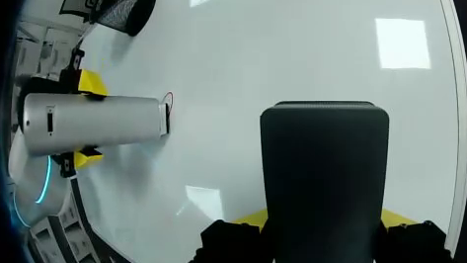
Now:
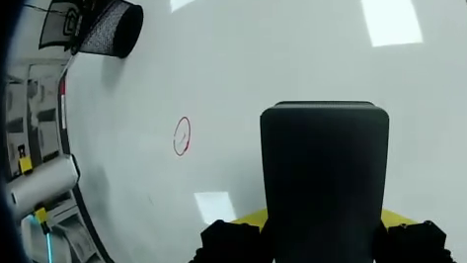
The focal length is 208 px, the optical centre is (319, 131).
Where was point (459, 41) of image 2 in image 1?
[427, 45]
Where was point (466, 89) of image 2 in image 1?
[429, 93]
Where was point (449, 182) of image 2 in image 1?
[403, 189]
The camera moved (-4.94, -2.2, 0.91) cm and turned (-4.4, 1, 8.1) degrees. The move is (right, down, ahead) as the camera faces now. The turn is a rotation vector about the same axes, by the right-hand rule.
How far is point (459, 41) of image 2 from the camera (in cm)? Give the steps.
Match in image 1: (427, 45)
Lens distortion: too large to triangulate
Estimated depth ≈ 15.6 cm
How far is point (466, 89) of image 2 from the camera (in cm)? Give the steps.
Match in image 1: (429, 93)
Lens distortion: too large to triangulate
Estimated depth ≈ 16.3 cm
